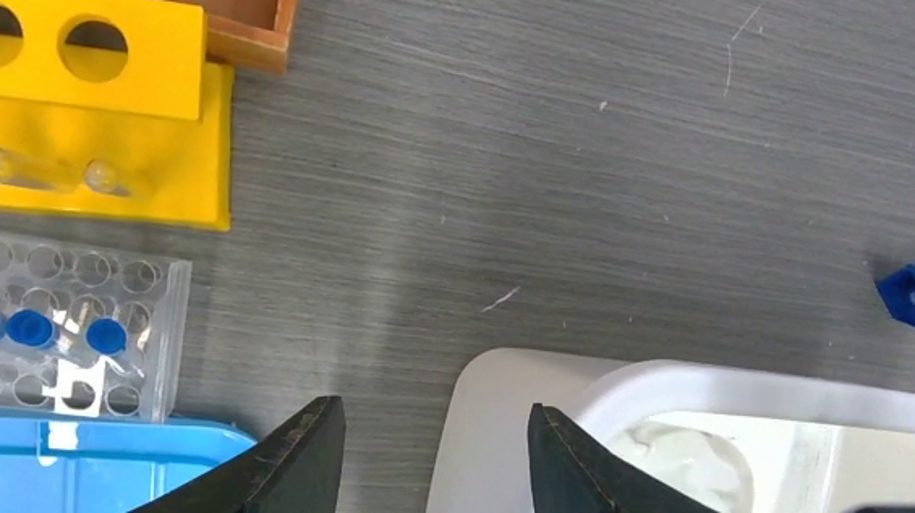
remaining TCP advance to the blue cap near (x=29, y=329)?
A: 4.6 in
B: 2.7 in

B

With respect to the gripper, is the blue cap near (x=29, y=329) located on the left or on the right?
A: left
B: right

A

